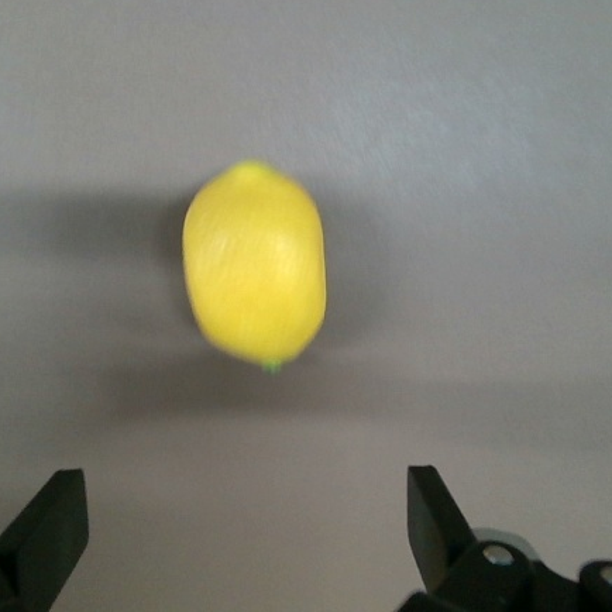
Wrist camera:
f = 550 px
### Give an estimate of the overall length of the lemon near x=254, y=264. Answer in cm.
8.2 centimetres

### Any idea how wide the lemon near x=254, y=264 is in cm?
5.6 centimetres

